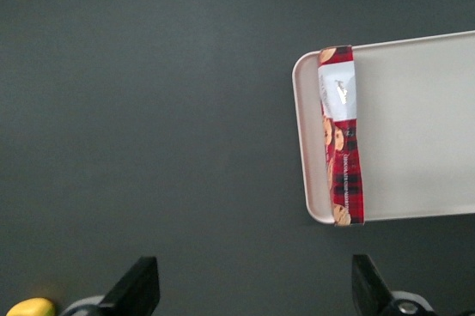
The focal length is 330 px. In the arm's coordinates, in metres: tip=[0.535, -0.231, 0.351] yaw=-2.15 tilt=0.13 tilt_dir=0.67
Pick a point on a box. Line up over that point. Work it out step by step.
Box: pixel (340, 147)
Where the gripper would land: (295, 157)
Offset right in the picture ≈ 0.060 m
Offset up in the picture ≈ 0.024 m
Picture right, in the arm's axes = (cos(yaw), sin(yaw)) = (cos(-2.15), sin(-2.15)) = (-0.547, -0.837)
Picture up, in the arm's axes = (-sin(yaw), cos(yaw)) = (0.837, -0.547)
Move = offset right × picture right + offset up × picture up = 0.060 × (-0.547, -0.837) + 0.024 × (0.837, -0.547) = (-0.013, -0.063) m
Goal = tip + move = (0.535, -0.231) + (-0.013, -0.063) = (0.522, -0.294) m
Length of the move = √((-0.013)² + (-0.063)²) = 0.064 m
Lined up already (within 0.02 m)? 0.064 ≥ 0.02, so no
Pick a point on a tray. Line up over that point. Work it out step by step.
Tray: pixel (455, 120)
Where the gripper would land: (295, 157)
Offset right in the picture ≈ 0.225 m
Offset up in the picture ≈ 0.052 m
Picture right, in the arm's axes = (cos(yaw), sin(yaw)) = (cos(-2.15), sin(-2.15)) = (-0.547, -0.837)
Picture up, in the arm's axes = (-sin(yaw), cos(yaw)) = (0.837, -0.547)
Move = offset right × picture right + offset up × picture up = 0.225 × (-0.547, -0.837) + 0.052 × (0.837, -0.547) = (-0.080, -0.217) m
Goal = tip + move = (0.535, -0.231) + (-0.080, -0.217) = (0.455, -0.448) m
Length of the move = √((-0.080)² + (-0.217)²) = 0.231 m
Lined up already (within 0.02 m)? 0.231 ≥ 0.02, so no
